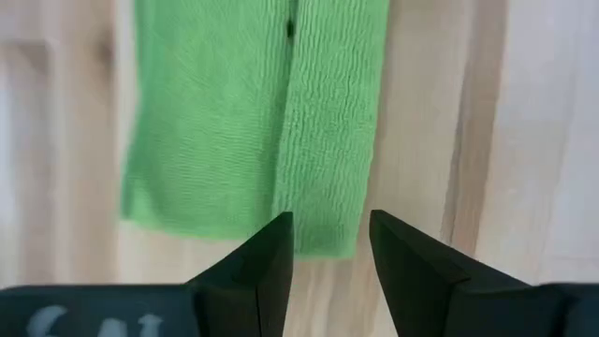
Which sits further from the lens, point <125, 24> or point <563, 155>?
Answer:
point <125, 24>
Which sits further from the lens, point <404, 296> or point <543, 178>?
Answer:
point <543, 178>
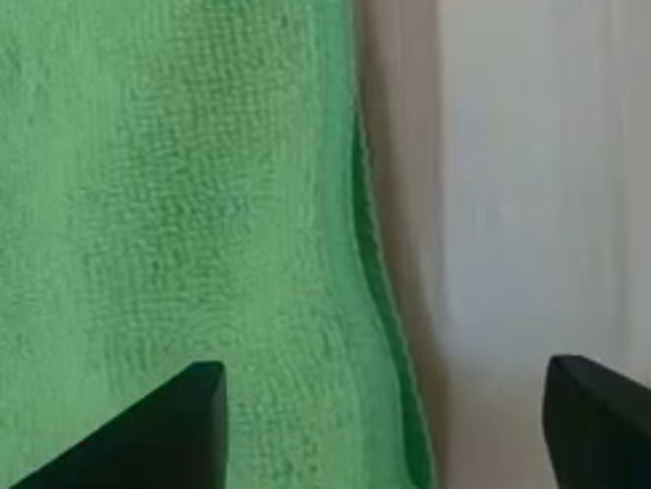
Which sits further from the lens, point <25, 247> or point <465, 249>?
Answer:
point <25, 247>
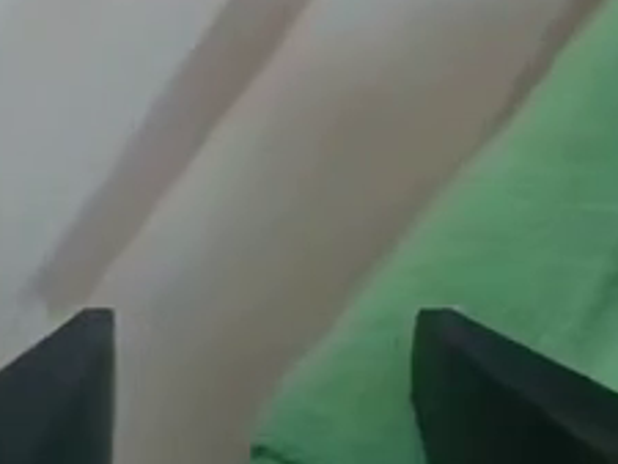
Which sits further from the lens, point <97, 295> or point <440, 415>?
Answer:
point <97, 295>
